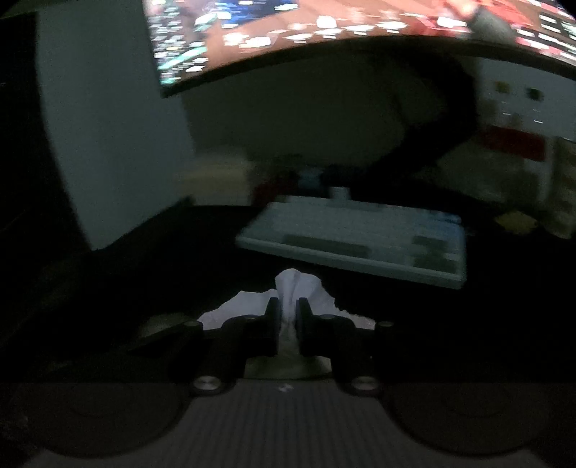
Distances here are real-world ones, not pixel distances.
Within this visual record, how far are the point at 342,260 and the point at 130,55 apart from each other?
3.039 feet

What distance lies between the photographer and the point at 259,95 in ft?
1.862

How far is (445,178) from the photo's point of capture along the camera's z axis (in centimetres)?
46.8

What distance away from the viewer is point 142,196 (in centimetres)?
91.5

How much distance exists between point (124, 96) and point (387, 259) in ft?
3.134

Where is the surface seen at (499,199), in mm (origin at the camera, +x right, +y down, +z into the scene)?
(447, -84, 423)

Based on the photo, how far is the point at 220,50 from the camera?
28.2 cm

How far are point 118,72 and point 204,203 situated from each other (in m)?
0.659

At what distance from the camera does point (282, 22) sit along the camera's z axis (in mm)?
232

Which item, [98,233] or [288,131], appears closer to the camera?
[288,131]

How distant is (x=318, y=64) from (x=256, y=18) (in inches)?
10.79

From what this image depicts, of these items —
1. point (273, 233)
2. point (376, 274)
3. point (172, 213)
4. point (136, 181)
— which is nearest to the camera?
point (376, 274)

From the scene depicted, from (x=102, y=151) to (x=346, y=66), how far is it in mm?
956

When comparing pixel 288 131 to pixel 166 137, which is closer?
pixel 288 131

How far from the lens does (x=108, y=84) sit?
0.699 meters

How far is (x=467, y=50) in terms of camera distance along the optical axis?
16.8 cm

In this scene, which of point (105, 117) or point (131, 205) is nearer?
point (105, 117)

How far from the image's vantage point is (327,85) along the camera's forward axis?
490mm

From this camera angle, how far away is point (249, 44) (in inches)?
10.37

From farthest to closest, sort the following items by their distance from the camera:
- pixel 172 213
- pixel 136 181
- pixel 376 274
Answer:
pixel 136 181
pixel 172 213
pixel 376 274

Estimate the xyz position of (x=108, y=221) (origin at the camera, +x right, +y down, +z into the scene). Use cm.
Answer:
(-78.7, -7.9, 100.1)

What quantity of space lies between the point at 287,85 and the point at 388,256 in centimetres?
44.4

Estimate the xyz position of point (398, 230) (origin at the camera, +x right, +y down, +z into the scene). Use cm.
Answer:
(15.0, -1.2, 33.4)
